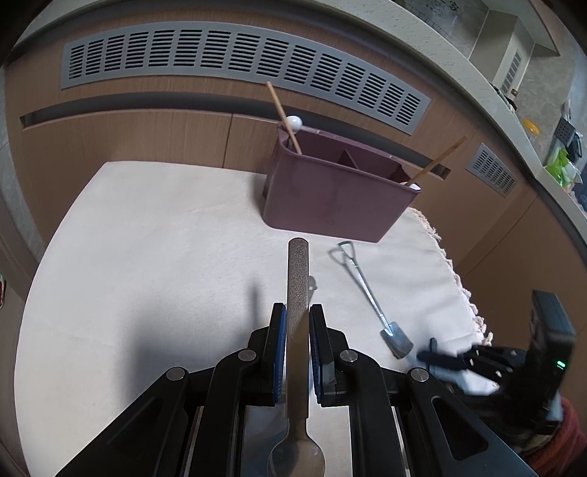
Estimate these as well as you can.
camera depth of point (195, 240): 9 in
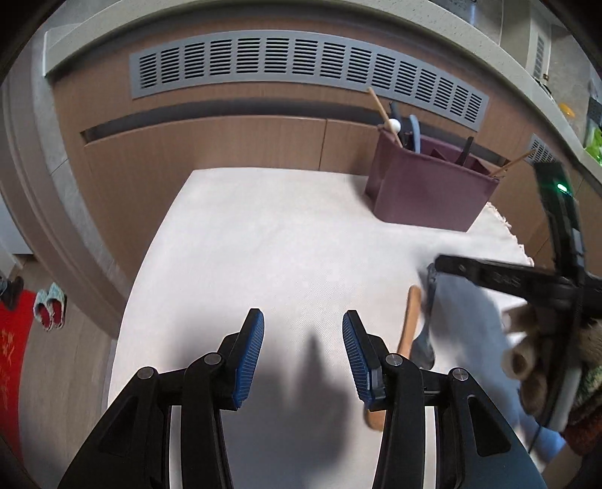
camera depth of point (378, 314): 8 in
